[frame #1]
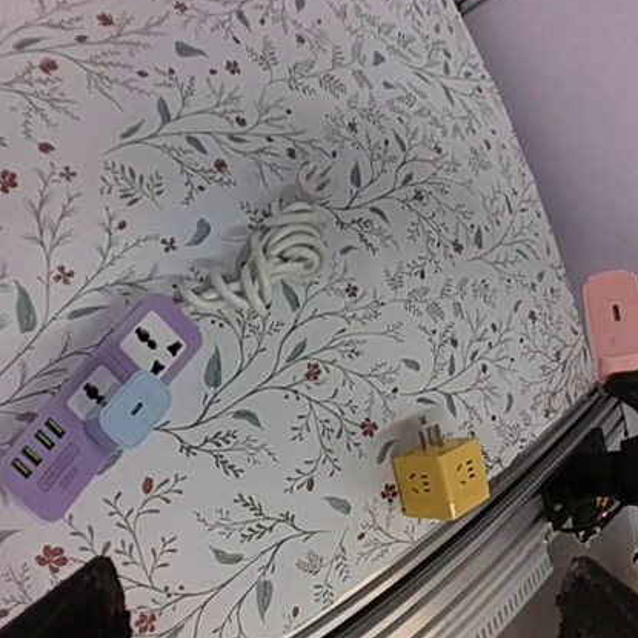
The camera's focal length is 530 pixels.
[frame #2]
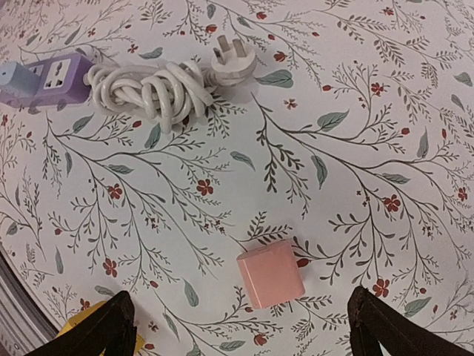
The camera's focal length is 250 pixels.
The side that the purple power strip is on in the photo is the left.
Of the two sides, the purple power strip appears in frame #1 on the left.
